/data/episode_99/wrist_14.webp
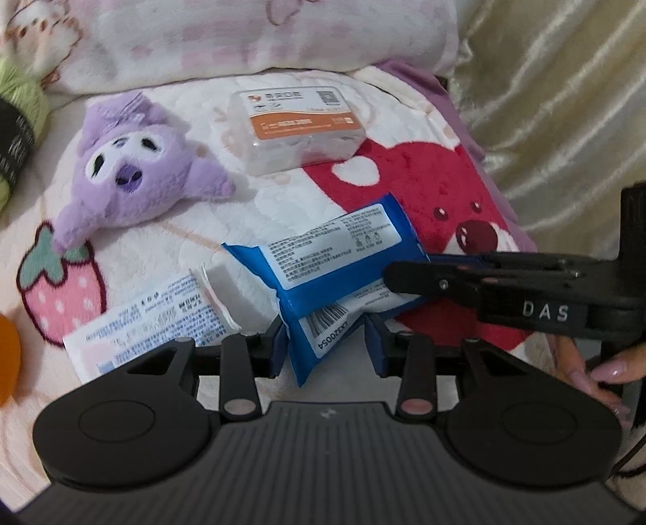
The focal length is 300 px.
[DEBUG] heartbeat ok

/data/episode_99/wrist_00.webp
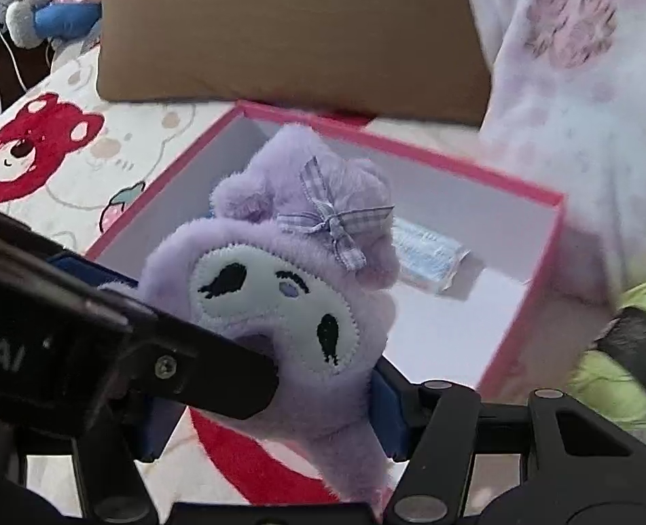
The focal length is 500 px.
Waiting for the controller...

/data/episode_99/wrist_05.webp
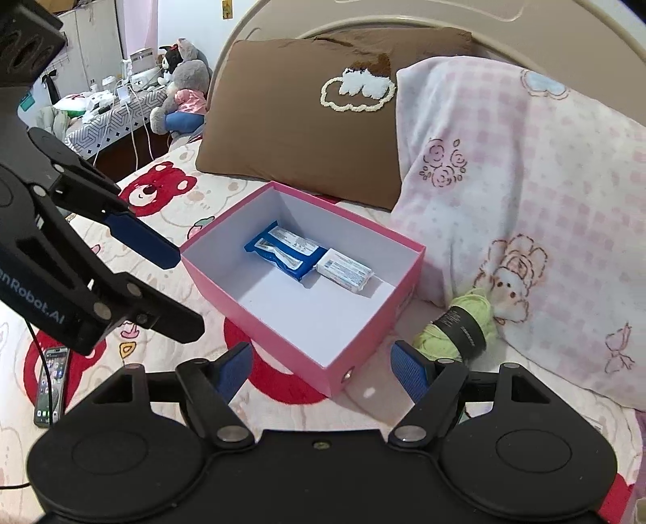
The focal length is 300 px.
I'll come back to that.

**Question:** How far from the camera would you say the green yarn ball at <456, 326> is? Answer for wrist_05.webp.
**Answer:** I'd say 13.2 inches.

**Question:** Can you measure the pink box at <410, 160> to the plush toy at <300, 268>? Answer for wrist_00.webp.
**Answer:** It comes to 9.6 inches.

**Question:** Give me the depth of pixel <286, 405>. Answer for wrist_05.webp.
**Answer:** Somewhere near 14.1 inches.

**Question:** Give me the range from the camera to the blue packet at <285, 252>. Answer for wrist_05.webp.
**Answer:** 19.7 inches.

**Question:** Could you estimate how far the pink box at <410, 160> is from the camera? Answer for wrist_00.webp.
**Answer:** Close to 14.0 inches.

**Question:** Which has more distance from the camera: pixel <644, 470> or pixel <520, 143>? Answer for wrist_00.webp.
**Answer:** pixel <520, 143>

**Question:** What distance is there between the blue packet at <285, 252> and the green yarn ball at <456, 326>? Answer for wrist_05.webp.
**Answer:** My estimate is 11.7 inches.

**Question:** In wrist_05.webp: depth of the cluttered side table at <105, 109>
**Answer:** Roughly 36.7 inches.

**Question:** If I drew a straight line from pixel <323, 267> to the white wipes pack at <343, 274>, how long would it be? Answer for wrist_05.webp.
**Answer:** Around 1.4 inches.

